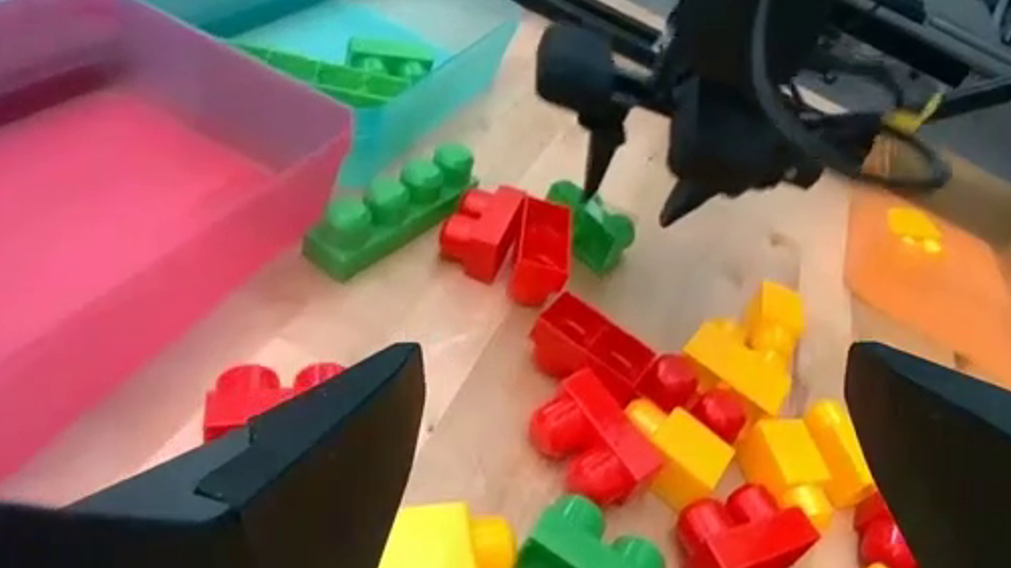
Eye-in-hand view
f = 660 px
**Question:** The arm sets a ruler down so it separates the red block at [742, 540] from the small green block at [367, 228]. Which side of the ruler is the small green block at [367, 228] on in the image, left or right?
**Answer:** left

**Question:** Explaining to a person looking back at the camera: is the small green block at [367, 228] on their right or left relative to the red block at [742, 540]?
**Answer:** right

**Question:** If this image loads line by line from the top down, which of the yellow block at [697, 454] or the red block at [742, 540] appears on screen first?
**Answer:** the yellow block

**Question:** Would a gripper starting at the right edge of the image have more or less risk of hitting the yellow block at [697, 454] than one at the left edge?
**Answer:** more

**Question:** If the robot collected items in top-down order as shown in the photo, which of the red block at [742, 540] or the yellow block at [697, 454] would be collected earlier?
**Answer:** the yellow block

